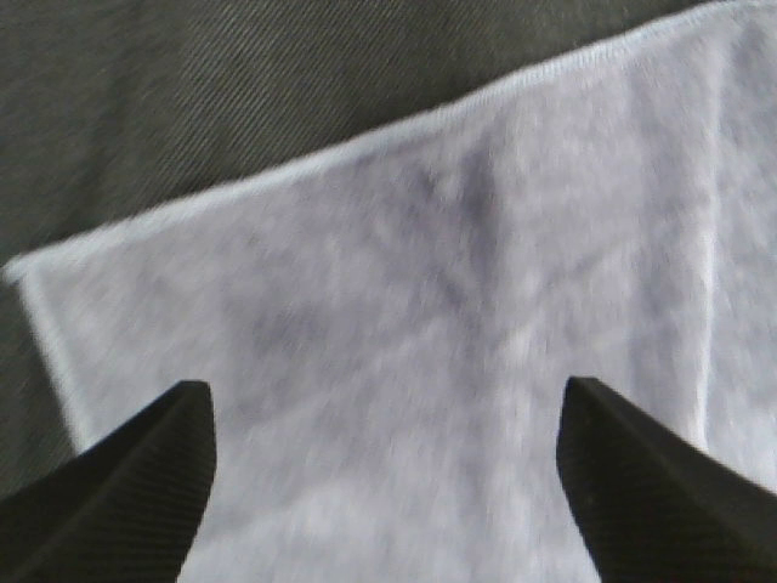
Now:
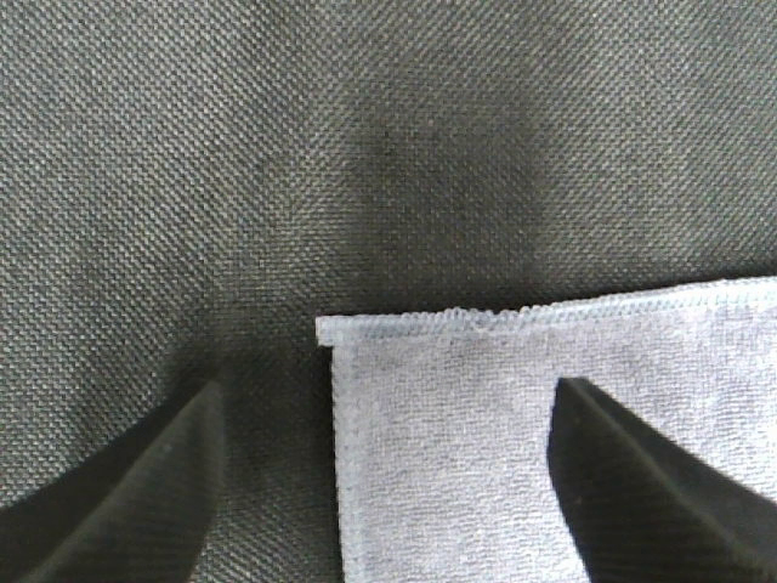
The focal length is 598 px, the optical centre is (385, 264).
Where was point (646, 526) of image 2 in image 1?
on the gripper
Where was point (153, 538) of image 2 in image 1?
on the gripper
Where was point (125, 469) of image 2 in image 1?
on the gripper
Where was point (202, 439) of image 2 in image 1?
on the gripper
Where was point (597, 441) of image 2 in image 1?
on the gripper
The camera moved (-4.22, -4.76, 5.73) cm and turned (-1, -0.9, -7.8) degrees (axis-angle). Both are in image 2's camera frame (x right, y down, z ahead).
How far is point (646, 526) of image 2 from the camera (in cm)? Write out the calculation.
Match in image 1: it moves with the camera, so can't triangulate
Depth by eye ≈ 8.3 cm
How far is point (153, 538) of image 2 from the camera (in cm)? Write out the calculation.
Match in image 1: it moves with the camera, so can't triangulate
Depth by eye ≈ 8.7 cm
